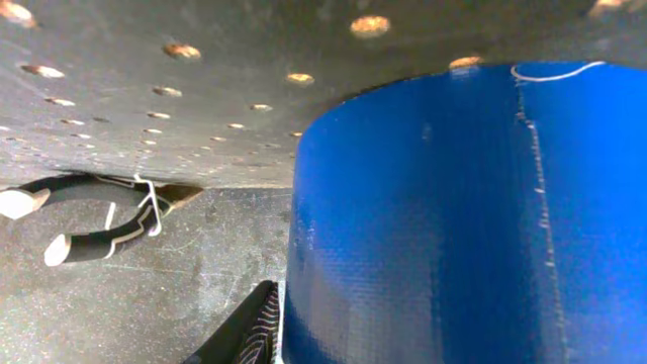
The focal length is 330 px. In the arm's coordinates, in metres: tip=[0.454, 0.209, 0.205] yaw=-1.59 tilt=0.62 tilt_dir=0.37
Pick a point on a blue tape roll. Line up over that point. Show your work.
Blue tape roll: at (455, 222)
Going straight down, the gripper lands at: (382, 236)
Gap right in the picture ≈ 0.032 m
Gap up in the picture ≈ 0.022 m
Picture right, in the arm's axes = (cos(yaw), sin(yaw)) = (cos(-1.59), sin(-1.59)) = (-0.019, -1.000)
Picture up, in the arm's axes = (-sin(yaw), cos(yaw)) = (1.000, -0.019)
Move = gap right * picture right + gap up * picture up = 0.032 * (-0.019, -1.000) + 0.022 * (1.000, -0.019) = (0.021, -0.032) m
New position = tip + move = (0.454, 0.209) + (0.021, -0.032) = (0.475, 0.177) m
Distance to move = sqrt(0.021^2 + (-0.032)^2) = 0.038 m
Lined up already (within 0.02 m)? 0.038 >= 0.02, so no
